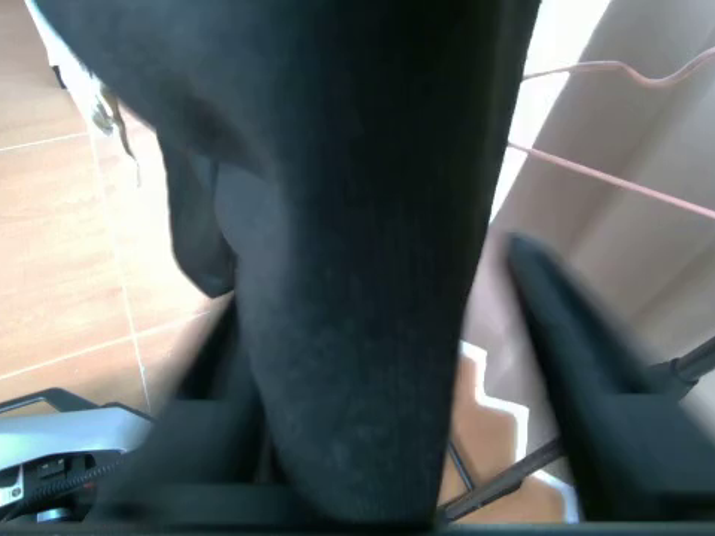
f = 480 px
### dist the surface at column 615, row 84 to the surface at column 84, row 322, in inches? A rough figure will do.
51

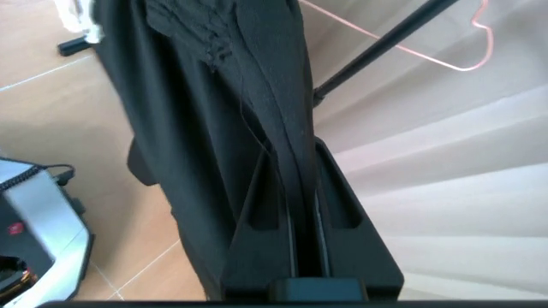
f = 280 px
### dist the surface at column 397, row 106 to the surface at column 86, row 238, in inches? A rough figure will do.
37

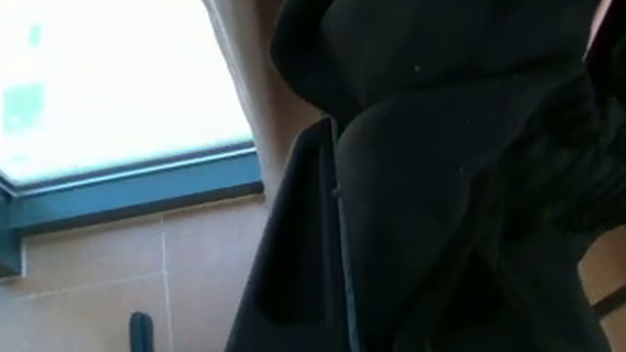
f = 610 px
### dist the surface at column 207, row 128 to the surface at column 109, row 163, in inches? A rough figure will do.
9

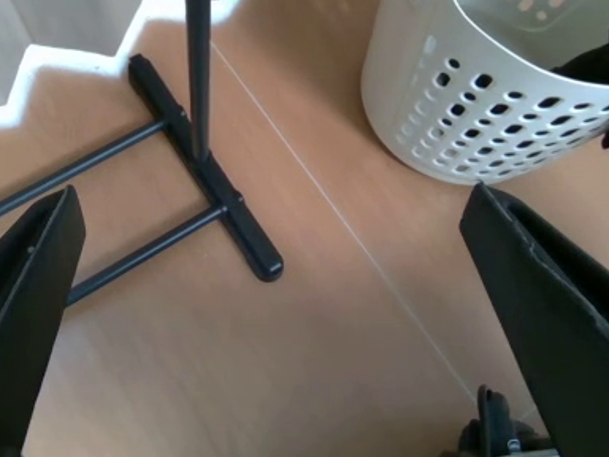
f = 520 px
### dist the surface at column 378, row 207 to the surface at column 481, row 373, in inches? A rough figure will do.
11

